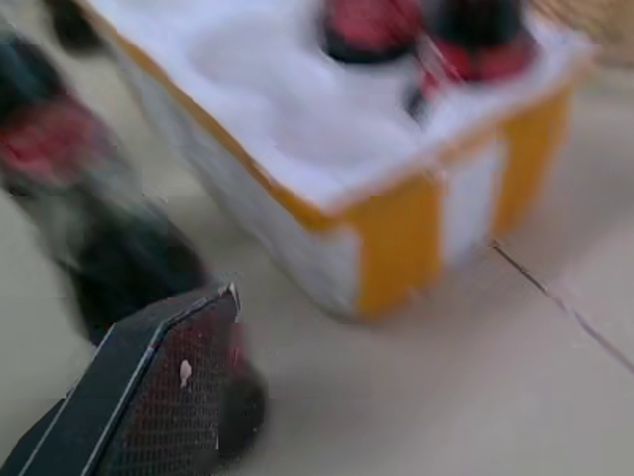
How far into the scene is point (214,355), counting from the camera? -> 0.091 m
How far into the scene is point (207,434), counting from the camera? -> 0.085 m
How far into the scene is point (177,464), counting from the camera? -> 0.075 m
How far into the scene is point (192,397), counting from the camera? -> 0.081 m
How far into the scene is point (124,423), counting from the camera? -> 0.064 m
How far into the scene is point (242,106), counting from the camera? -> 0.275 m
